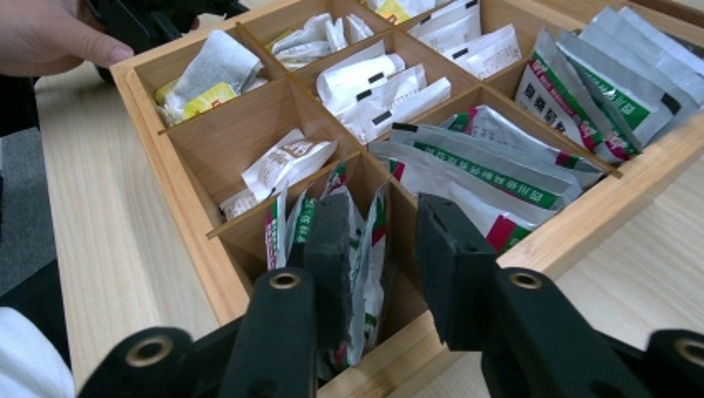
Operator: In the actual world, pixel [90, 97] is how far from pixel [107, 208]? In millimetres, please.
Robot: Somewhere around 142mm.
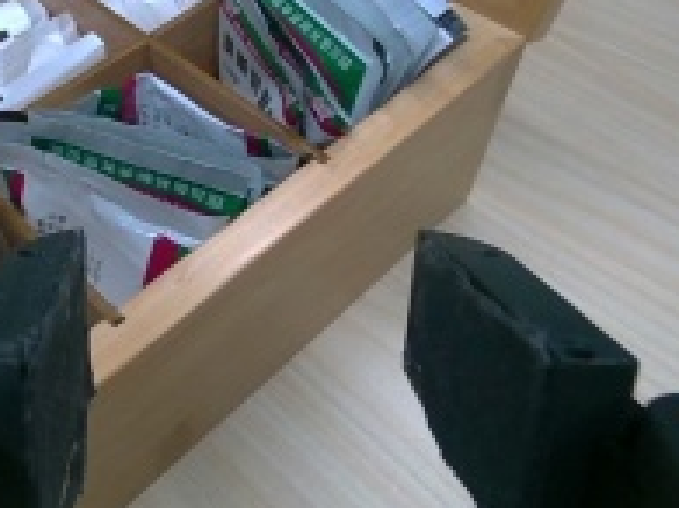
Operator: In the actual world, pixel [130, 189] is how far from pixel [304, 429]? In millimetres, please.
Robot: Somewhere around 95mm.
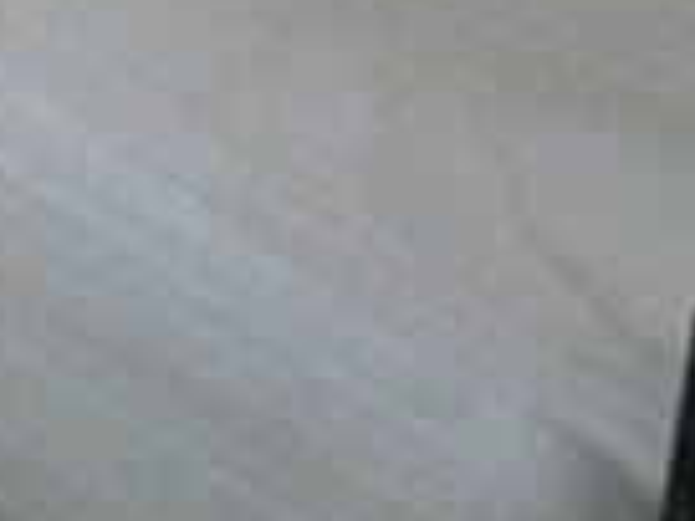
Operator: In the actual world, pixel [329, 232] is how far from pixel [28, 365]? In millimetres, please.
Robot: Somewhere around 35mm.
